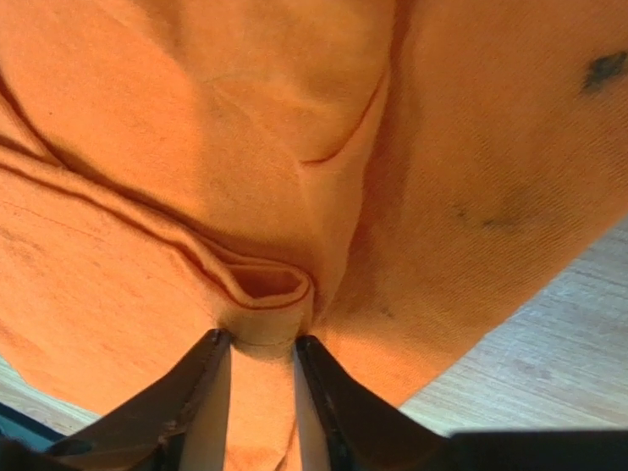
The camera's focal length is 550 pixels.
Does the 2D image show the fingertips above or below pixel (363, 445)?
Above.

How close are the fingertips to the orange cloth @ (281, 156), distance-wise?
55 mm.

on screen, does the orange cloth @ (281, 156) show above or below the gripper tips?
Above.

